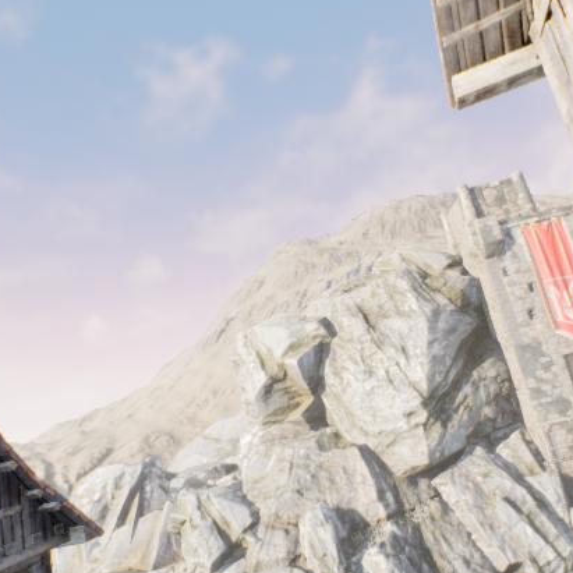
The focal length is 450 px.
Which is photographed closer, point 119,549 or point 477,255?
point 119,549

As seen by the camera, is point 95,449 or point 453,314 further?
point 95,449

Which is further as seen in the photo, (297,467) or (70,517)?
(297,467)

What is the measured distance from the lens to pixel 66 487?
43139 millimetres

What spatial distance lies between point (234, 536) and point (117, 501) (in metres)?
9.83

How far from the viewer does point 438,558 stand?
24453mm

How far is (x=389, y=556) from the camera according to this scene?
23.9m

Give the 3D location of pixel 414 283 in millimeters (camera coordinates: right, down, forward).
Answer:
(9730, -22, 33566)

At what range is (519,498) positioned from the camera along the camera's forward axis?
85.0ft

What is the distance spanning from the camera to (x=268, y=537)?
26.0 metres

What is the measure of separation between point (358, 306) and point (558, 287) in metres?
14.0

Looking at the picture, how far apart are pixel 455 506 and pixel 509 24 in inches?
1137

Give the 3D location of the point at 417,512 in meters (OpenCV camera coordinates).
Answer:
(8.24, 14.25, 26.68)

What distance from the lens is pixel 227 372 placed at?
226ft

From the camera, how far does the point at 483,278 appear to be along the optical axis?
33084mm

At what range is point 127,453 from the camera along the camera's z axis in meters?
48.1

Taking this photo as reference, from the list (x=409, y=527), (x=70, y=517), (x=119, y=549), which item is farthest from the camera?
(x=119, y=549)

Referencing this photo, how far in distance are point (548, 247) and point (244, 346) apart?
2491 centimetres

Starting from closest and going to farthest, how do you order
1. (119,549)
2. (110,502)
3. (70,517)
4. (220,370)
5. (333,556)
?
(70,517)
(333,556)
(119,549)
(110,502)
(220,370)

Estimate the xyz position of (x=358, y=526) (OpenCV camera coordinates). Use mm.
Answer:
(4479, 14820, 26155)

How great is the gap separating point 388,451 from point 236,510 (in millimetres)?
10854

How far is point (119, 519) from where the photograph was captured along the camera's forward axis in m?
29.5

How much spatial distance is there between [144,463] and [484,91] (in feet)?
114
